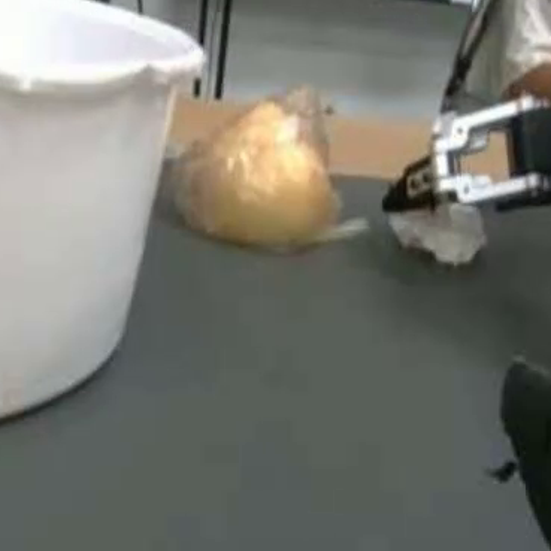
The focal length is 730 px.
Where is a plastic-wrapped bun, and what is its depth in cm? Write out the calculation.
Position in the image: (254, 182)
Edges: (176, 191), (327, 164)
Size in pixels = sqrt((327 - 176)^2 + (191 - 164)^2) = 153 px
True size ≈ 9.0 cm
Distance from the camera = focal length * true size / size in pixels = 730 * 9.0 / 153 = 42.9 cm
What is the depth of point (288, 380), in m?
0.342
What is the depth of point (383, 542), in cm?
26.4
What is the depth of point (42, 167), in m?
0.235
